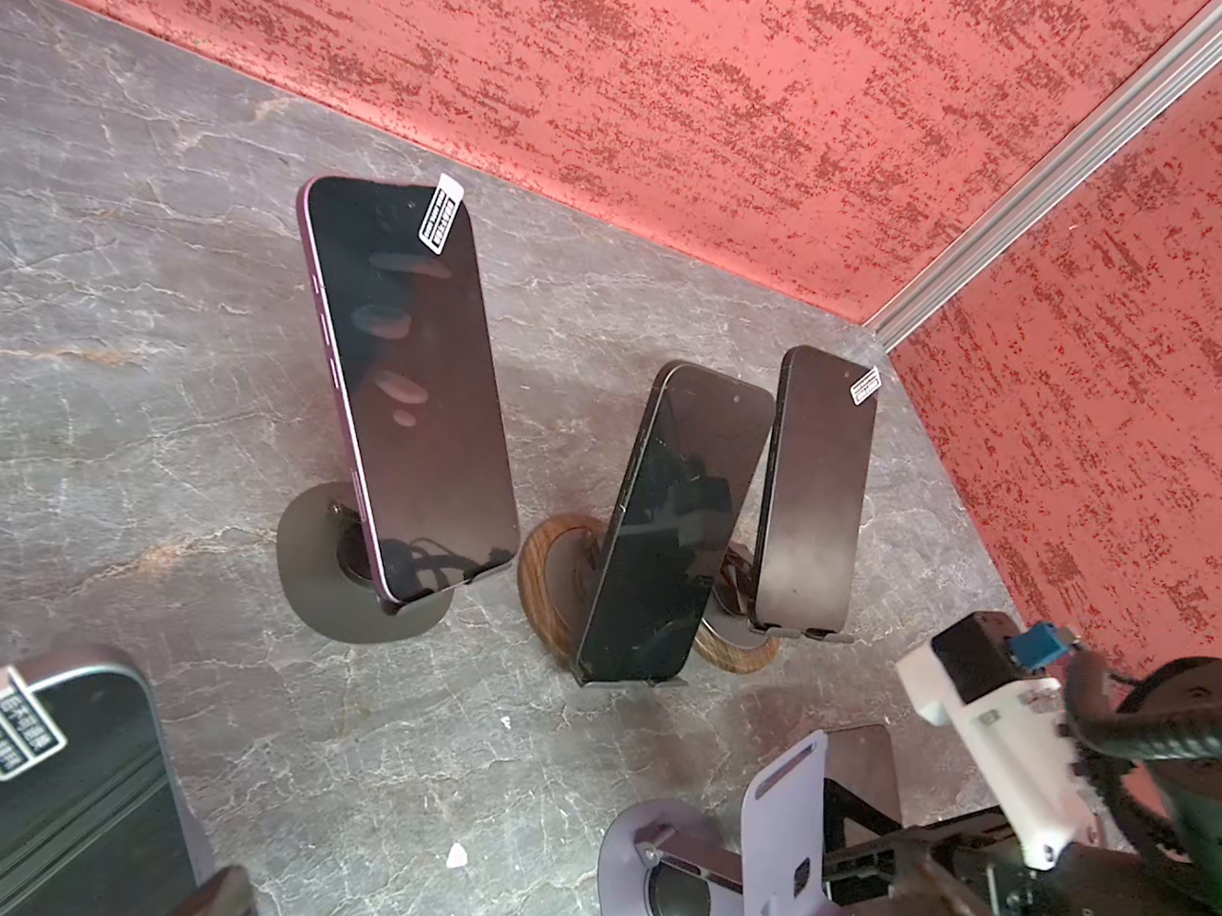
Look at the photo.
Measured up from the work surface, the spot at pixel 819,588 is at 6.7 centimetres.
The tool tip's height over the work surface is 18.6 centimetres.
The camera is 28.0 centimetres above the work surface.
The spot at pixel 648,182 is 3.1 centimetres above the work surface.
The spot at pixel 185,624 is 0.0 centimetres above the work surface.
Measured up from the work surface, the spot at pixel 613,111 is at 7.0 centimetres.
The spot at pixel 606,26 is 11.8 centimetres above the work surface.
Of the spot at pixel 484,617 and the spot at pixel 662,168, the spot at pixel 662,168 is higher.
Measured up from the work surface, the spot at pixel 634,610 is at 5.4 centimetres.
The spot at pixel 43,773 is 12.9 centimetres above the work surface.
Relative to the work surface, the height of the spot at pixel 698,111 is 10.0 centimetres.
